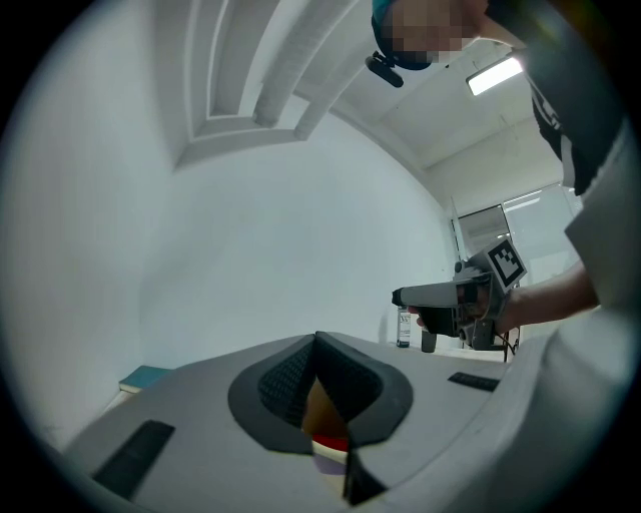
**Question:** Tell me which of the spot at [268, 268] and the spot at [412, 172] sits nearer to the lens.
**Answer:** spot at [268, 268]

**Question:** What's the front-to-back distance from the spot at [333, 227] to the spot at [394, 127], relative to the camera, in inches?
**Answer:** 45.0

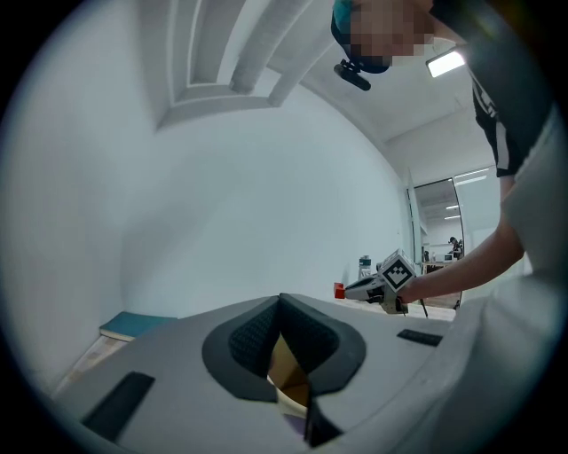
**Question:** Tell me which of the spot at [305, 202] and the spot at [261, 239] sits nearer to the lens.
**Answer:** spot at [261, 239]

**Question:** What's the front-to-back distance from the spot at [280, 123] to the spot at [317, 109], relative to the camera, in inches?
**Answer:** 8.9

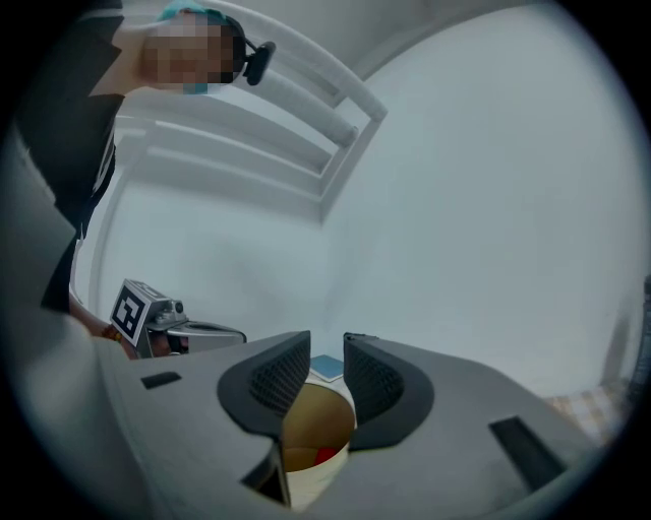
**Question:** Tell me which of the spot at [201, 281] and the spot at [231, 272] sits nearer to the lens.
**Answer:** spot at [201, 281]

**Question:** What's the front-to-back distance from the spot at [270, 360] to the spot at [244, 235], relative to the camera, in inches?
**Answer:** 21.4

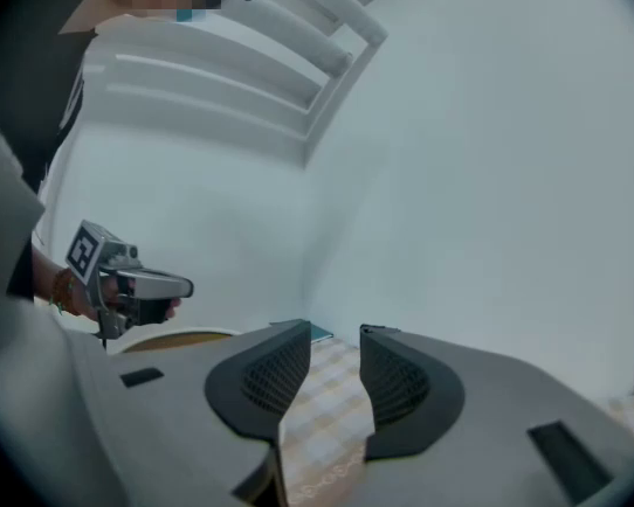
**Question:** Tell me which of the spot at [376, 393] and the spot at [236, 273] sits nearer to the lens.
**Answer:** spot at [376, 393]

